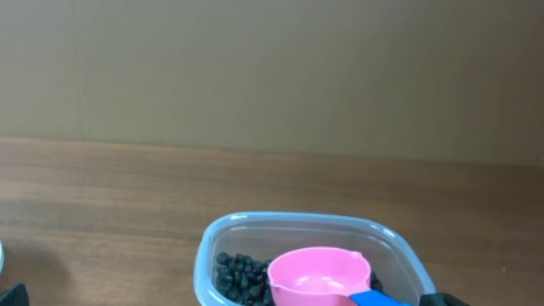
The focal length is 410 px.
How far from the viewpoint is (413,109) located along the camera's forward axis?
63.3 centimetres

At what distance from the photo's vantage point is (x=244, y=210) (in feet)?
1.572

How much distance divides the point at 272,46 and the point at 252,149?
0.159 metres

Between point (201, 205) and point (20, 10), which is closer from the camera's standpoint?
point (201, 205)

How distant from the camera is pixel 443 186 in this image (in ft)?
1.944

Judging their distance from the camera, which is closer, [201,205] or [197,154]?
[201,205]

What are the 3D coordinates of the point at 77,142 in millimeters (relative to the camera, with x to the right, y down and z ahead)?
(-296, -17, 598)

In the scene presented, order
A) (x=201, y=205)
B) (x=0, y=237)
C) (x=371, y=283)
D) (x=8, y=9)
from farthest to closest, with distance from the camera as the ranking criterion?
(x=8, y=9), (x=201, y=205), (x=0, y=237), (x=371, y=283)

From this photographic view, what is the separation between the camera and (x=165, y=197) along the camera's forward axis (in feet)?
1.582

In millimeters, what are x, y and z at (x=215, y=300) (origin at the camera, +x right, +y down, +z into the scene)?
(-35, 90, 247)

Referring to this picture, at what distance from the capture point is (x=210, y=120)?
61.4 centimetres

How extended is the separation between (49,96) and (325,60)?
0.406m

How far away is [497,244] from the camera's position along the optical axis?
0.475 m

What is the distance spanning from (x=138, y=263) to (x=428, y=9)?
1.607 ft

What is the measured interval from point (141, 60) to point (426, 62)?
1.326 feet

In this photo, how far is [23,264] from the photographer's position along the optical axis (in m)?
0.350

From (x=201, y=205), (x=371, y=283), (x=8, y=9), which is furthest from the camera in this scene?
(x=8, y=9)

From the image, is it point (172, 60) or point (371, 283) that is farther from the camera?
point (172, 60)

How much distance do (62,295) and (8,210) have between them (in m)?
0.160

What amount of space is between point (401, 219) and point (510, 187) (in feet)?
0.708

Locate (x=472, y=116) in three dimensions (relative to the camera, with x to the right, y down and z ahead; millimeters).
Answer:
(297, -53, 646)

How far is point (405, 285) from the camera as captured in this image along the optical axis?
30.5 cm

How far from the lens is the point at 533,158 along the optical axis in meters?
0.684
